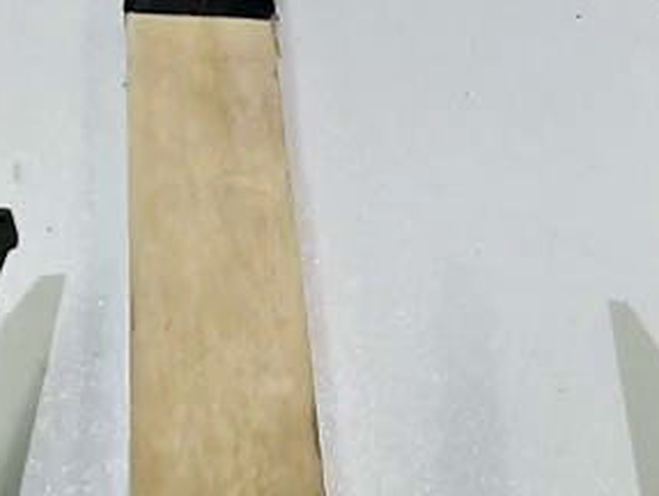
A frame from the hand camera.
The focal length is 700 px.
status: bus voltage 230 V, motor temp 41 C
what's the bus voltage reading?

The bus voltage is 230 V.

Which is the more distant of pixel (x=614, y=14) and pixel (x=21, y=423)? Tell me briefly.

Pixel (x=614, y=14) is further.

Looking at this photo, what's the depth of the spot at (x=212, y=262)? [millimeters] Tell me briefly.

Close to 120 mm.

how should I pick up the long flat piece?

Line the jaws up with its two long edges and close gently across its width.

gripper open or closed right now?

It's open, with the two fingers well apart.

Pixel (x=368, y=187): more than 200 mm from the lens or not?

No.

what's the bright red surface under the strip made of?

it's not red, it's whitish-grey

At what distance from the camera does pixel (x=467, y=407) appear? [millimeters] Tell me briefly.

Roughly 130 mm from the viewpoint.

